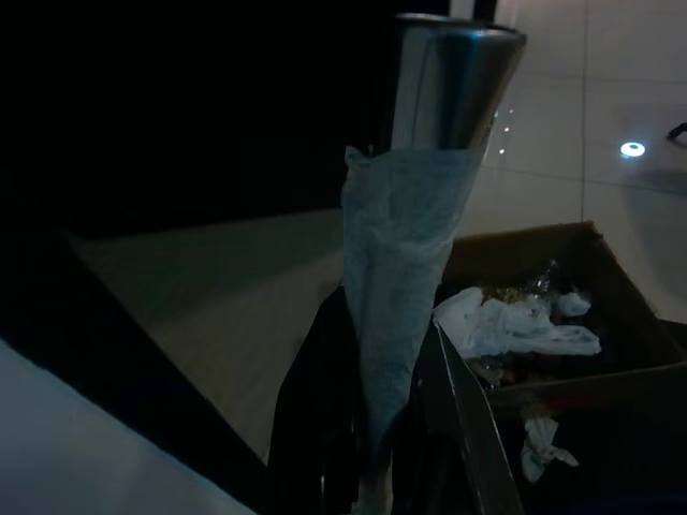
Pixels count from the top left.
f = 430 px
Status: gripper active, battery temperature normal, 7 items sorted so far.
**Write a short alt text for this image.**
A gripper holding a wrapped metal object near an open box of rubbish in a dark room.

**Guess how far the spot near (x=413, y=237) is from the lens. (Unit: cm) Roughly is fine. Format: JSON**
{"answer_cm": 6}

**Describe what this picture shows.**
In a dimly lit scene, a dark gripper holds a shiny metal object partly covered in pale wrapping, with an open cardboard box of plastic bags and other litter beside it on a tiled floor.

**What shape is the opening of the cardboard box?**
Roughly rectangular

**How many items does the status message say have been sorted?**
The status message says 7 items have been sorted.

